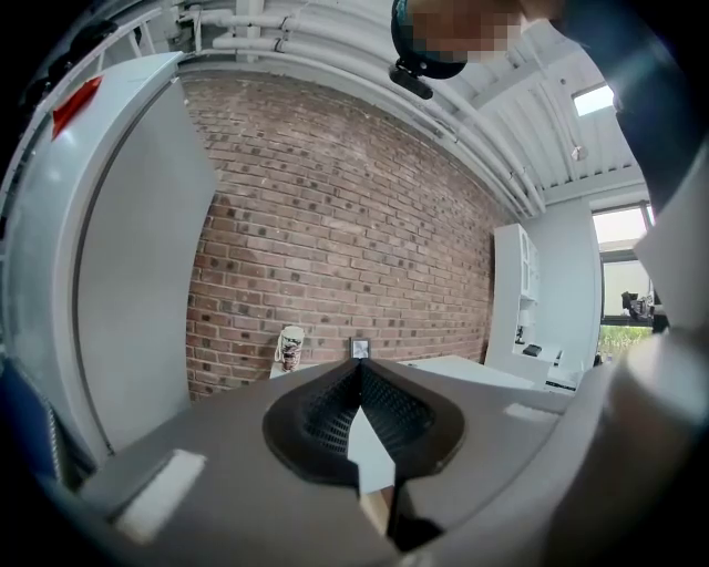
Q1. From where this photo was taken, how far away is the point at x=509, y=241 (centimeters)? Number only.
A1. 116.1

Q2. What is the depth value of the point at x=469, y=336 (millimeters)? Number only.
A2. 1175

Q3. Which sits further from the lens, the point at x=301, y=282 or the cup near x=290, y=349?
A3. point at x=301, y=282

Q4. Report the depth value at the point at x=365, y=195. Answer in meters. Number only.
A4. 0.841

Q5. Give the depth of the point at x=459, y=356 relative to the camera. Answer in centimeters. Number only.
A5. 112.8

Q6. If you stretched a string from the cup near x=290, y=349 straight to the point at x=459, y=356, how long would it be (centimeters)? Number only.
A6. 123.2

